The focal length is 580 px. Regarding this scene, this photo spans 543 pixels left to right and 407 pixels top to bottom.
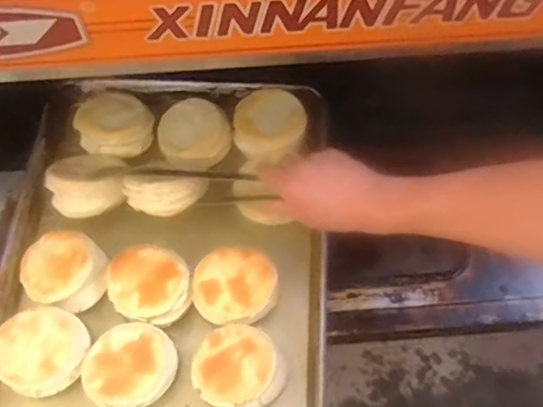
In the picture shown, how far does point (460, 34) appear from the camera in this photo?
0.532 m

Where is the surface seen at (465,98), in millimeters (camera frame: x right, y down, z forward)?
(305, -165, 909)

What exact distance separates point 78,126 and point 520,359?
137.0 cm

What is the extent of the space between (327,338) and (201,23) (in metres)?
0.406

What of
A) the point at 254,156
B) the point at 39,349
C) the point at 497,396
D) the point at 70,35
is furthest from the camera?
the point at 497,396

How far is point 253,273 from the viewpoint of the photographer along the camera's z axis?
2.307 feet

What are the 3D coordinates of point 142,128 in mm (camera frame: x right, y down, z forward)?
(-179, -104, 804)

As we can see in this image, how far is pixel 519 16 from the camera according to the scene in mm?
526

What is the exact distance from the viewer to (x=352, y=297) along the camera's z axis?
750mm

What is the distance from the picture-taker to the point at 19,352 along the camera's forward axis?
653mm

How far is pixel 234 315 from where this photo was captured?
69.1 cm

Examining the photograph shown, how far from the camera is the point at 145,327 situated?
0.676 metres

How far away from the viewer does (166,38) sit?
52.0 cm

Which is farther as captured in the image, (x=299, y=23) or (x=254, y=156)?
(x=254, y=156)

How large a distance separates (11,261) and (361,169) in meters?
0.455

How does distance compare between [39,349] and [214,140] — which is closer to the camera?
[39,349]

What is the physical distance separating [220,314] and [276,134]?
0.251 meters

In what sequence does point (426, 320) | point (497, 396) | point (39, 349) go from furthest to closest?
point (497, 396) > point (426, 320) > point (39, 349)

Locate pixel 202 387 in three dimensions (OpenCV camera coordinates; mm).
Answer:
(-78, 208, 652)

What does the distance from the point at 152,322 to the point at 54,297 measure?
11.9 centimetres

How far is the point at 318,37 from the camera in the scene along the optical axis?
1.733 ft

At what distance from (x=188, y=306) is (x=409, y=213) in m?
0.296

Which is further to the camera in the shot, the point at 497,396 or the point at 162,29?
the point at 497,396
